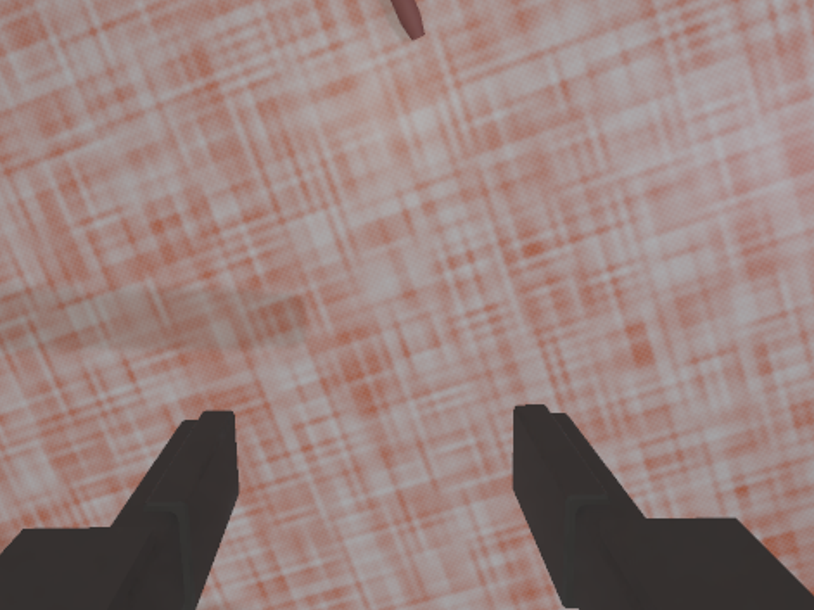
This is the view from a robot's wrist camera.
Operator: The spot at pixel (776, 222): offset from the fingertips, in the hand frame? Round it.
Robot: 6in right, then 2in up, then 4in forward
Operator: distance from camera to the spot at pixel (429, 294)? Round it.
Robot: 9in
Operator: How far do I shift left or right to line up with the spot at pixel (429, 294)? Round it.
Robot: 1in right
Operator: up or down in the cam view to aim at the spot at pixel (429, 294)
Robot: up
